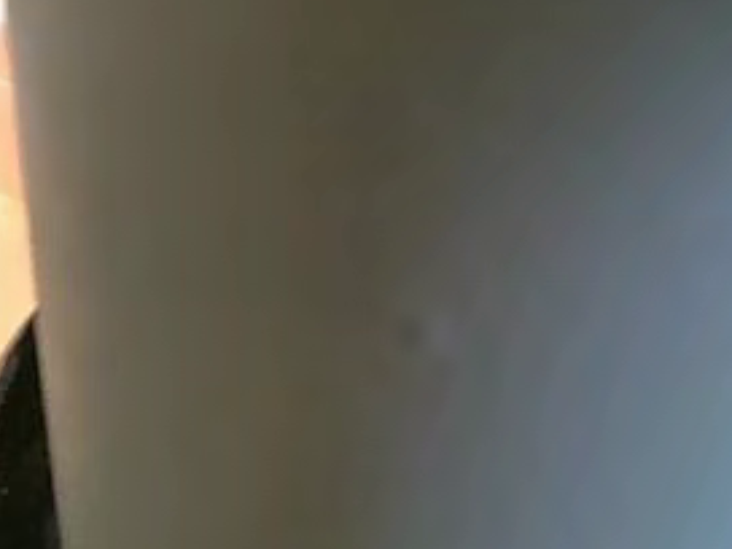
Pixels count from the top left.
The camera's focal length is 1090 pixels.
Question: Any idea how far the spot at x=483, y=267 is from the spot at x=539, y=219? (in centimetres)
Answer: My estimate is 0.3 cm.

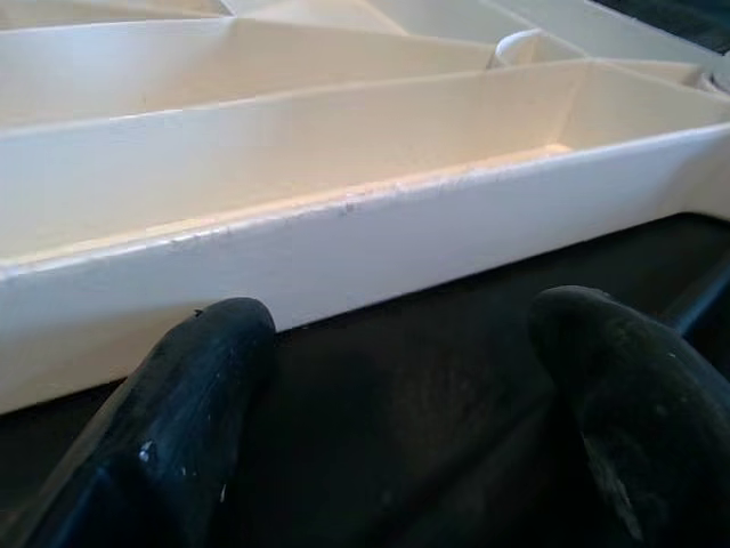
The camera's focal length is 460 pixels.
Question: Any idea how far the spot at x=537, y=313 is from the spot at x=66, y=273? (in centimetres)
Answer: My estimate is 8.3 cm.

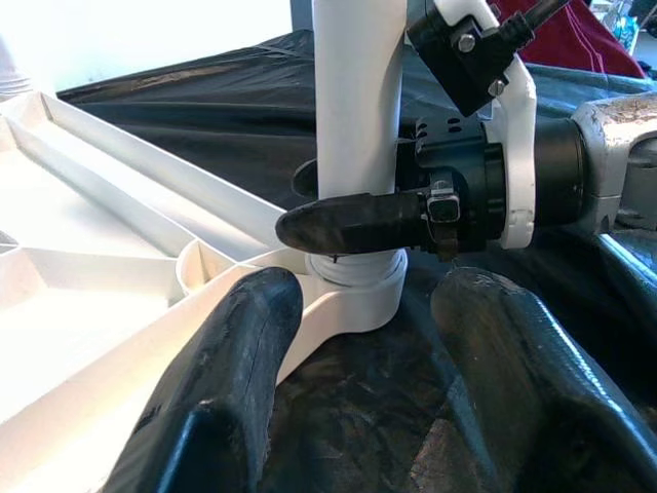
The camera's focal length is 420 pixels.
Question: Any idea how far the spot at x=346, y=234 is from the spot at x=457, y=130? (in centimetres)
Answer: My estimate is 6.6 cm.

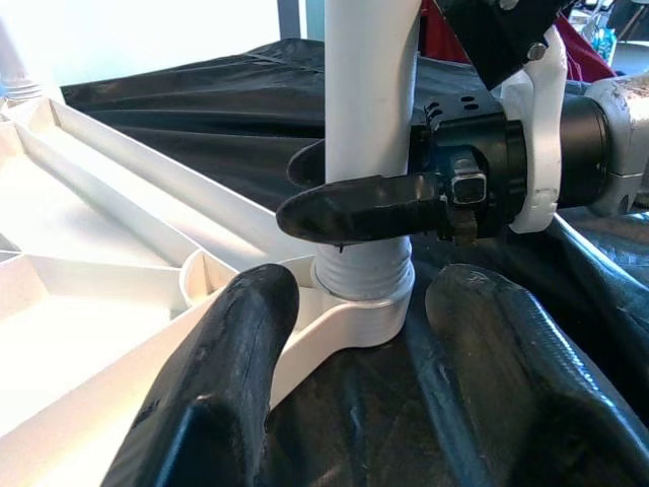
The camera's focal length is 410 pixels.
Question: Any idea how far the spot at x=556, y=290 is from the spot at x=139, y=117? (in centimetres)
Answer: My estimate is 41.9 cm.

